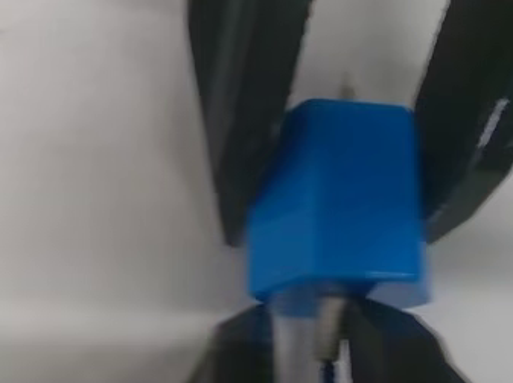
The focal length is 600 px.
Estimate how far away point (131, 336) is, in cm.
9.8
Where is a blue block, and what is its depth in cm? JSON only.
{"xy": [335, 219], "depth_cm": 8.5}
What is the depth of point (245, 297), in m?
0.105
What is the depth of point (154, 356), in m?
0.098
